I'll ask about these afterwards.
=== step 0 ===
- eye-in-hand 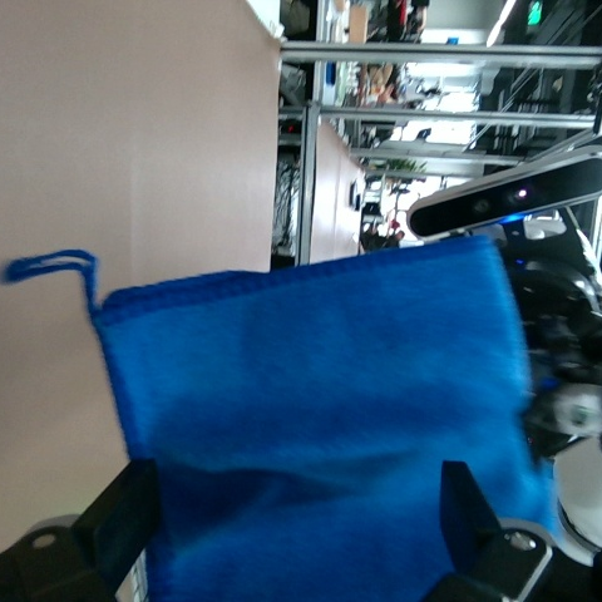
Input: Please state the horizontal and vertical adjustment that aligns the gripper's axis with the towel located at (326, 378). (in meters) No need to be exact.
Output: right by 0.01, then up by 0.04
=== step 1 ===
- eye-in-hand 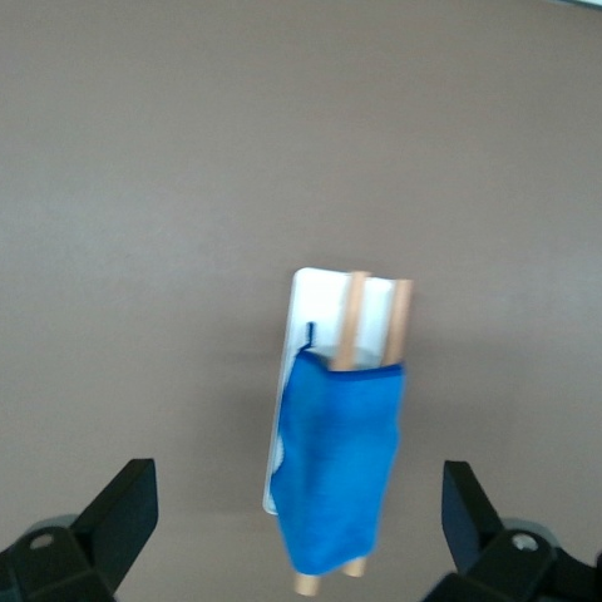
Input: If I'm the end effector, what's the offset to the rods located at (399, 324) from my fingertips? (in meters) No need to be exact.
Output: right by 0.06, then up by 0.03, then forward by 0.22
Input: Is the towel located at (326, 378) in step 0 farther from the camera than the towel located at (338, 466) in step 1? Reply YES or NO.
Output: NO
